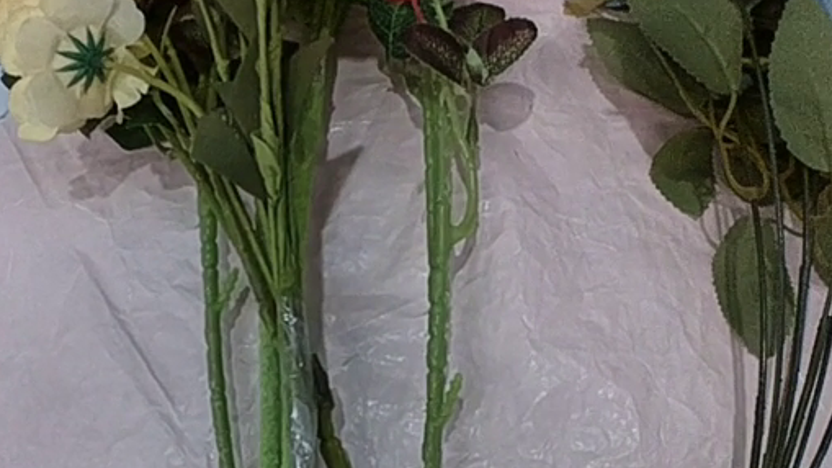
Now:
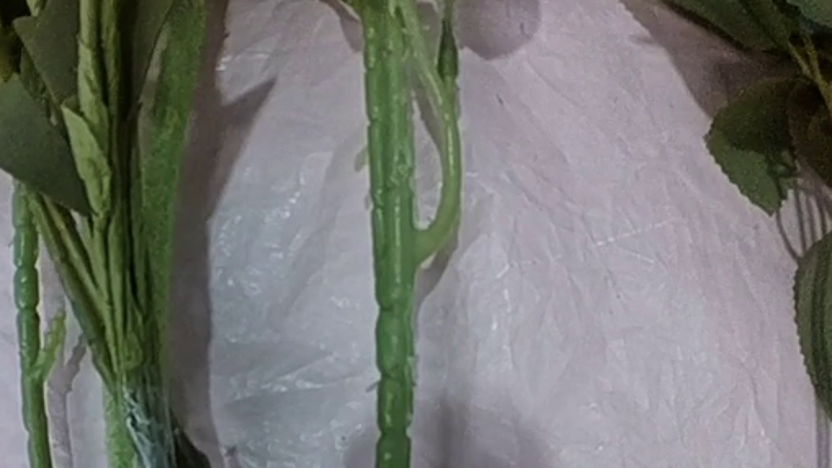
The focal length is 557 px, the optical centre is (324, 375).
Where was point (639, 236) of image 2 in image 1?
[602, 232]
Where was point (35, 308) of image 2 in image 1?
[215, 267]
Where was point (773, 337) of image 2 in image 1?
[696, 292]
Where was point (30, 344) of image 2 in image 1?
[212, 289]
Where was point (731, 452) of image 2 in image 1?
[669, 360]
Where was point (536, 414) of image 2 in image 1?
[540, 333]
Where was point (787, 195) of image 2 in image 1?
[707, 206]
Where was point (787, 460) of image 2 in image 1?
[711, 368]
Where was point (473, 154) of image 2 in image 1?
[499, 185]
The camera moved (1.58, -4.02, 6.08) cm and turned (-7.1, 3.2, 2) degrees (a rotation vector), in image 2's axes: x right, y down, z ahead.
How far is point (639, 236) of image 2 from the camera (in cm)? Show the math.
Match in image 1: (602, 232)
Lens distortion: too large to triangulate
Estimated depth: about 9.4 cm
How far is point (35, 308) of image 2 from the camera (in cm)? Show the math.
Match in image 1: (215, 267)
Lens distortion: too large to triangulate
Estimated depth: about 10.8 cm
